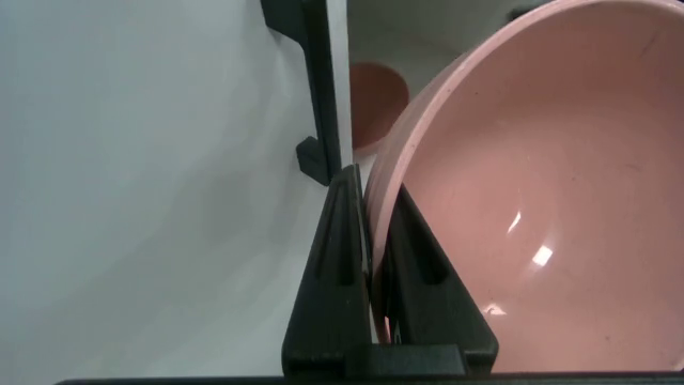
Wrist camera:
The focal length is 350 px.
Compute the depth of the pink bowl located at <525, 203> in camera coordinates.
Along the camera's viewing axis, the pink bowl located at <525, 203> is 6.1 inches out.

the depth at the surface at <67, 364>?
The depth of the surface at <67, 364> is 5.5 inches.

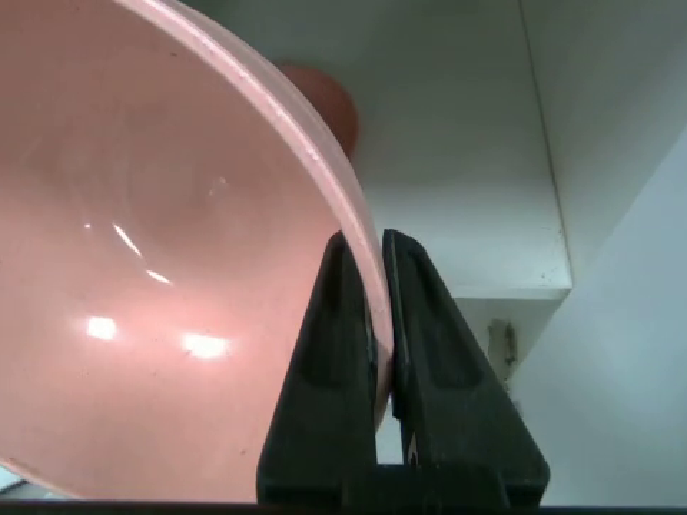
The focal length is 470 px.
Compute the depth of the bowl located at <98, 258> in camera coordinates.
Along the camera's viewing axis, the bowl located at <98, 258> is 6.3 inches out.

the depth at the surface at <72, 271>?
The depth of the surface at <72, 271> is 6.2 inches.

